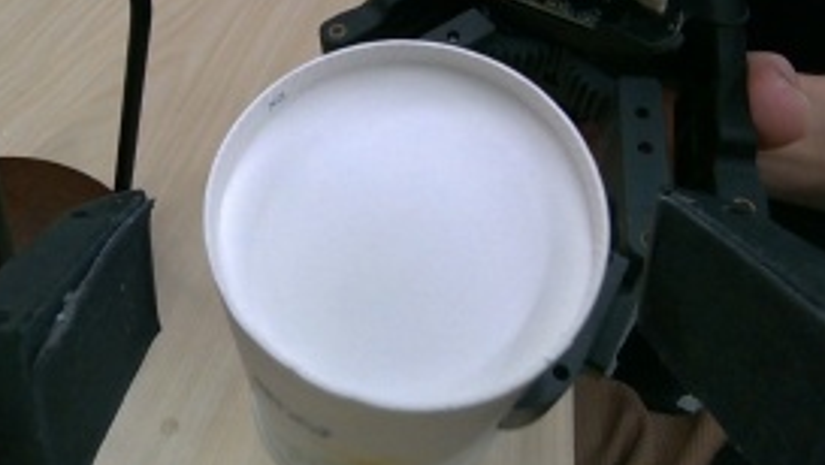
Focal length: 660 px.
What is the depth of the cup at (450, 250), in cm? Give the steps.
Actual size ≈ 4.9 cm
Edge pixels: (232, 314), (606, 206)
Apparent size = √((606 − 232)² + (314 − 206)²) = 389 px
Distance from the camera = focal length × actual size / apparent size = 660 × 4.9 / 389 = 8.3 cm
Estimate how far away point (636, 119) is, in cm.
15.4
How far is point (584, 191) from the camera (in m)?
0.09
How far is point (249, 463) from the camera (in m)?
0.22
